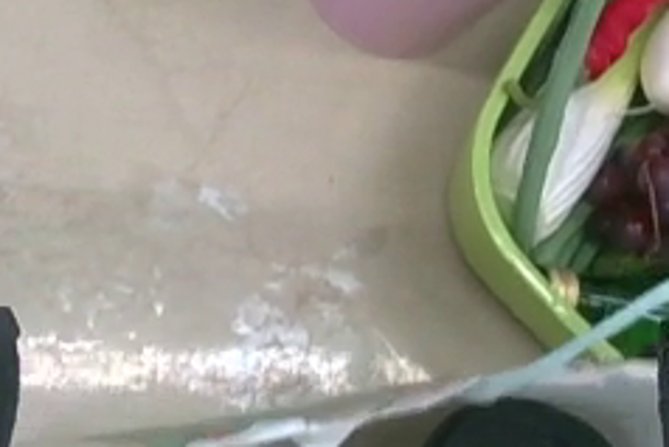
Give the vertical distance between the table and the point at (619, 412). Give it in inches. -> 5.5 in
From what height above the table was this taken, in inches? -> 19.3 in
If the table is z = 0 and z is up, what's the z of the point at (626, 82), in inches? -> 2.0 in
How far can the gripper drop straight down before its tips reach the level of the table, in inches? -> 13.8 in
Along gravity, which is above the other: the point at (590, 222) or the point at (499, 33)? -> The point at (590, 222)
